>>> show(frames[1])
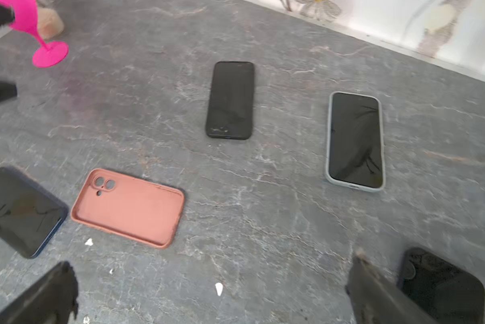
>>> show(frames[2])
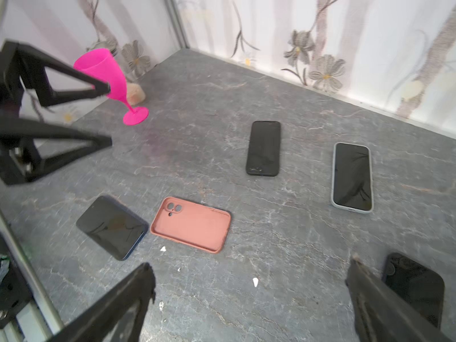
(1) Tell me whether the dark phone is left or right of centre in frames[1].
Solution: left
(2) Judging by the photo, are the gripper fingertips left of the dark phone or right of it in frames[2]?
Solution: right
